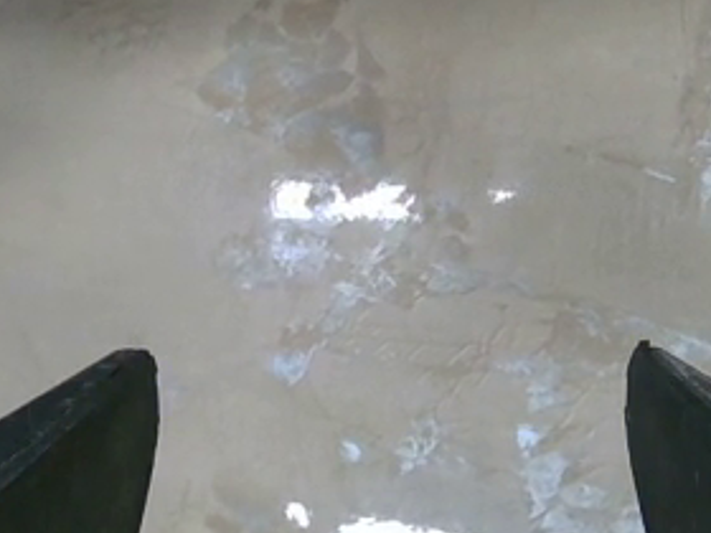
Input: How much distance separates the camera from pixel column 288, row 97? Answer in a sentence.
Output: The distance between the camera and pixel column 288, row 97 comes out to 17.7 in.
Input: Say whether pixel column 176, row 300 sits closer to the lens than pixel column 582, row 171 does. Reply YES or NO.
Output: NO
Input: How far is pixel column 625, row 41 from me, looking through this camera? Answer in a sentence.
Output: From the look of it, pixel column 625, row 41 is 15.0 in from the camera.
